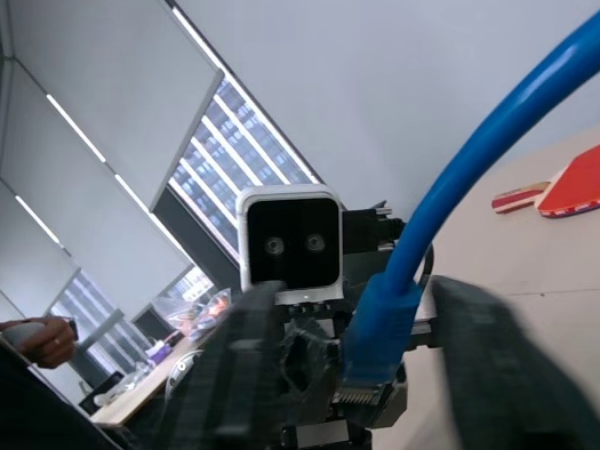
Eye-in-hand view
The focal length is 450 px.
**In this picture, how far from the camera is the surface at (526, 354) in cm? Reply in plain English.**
Along the camera's viewing axis, the surface at (526, 354) is 7.1 cm out.

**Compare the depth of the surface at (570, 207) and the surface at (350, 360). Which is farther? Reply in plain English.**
When the surface at (570, 207) and the surface at (350, 360) are compared by camera distance, the farther is the surface at (570, 207).

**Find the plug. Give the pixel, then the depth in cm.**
(372, 347), 9.8 cm

